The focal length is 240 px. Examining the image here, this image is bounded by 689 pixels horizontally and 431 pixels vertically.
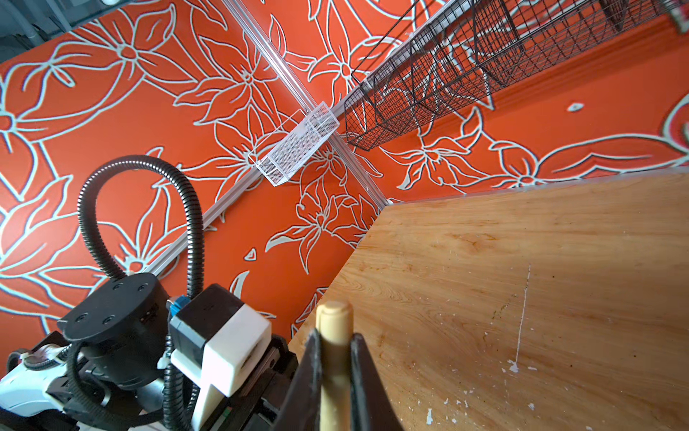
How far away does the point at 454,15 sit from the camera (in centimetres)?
42.2

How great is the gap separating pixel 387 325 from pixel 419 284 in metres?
0.112

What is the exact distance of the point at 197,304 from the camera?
5.40 inches

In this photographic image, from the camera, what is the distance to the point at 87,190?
0.168 m

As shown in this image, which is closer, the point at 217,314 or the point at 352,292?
the point at 217,314

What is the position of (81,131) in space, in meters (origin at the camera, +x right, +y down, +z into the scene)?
(-0.617, -0.175, 0.584)

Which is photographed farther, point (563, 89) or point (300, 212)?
point (300, 212)

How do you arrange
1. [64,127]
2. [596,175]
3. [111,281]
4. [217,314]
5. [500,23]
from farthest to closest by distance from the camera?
[64,127] → [596,175] → [500,23] → [111,281] → [217,314]

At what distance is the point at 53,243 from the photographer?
54.8 centimetres

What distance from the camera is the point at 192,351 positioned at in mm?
131

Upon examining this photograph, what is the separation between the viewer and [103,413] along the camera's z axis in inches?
7.70

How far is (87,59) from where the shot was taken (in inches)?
23.49

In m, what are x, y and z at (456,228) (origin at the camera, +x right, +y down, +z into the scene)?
(0.304, 0.048, 0.611)

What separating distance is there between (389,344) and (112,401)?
0.435 metres

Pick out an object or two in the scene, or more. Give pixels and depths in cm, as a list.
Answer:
- beige pen cap (334,320): 8.5 cm

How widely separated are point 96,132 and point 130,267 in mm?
325

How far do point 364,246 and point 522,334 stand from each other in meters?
0.536

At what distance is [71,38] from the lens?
0.585 meters
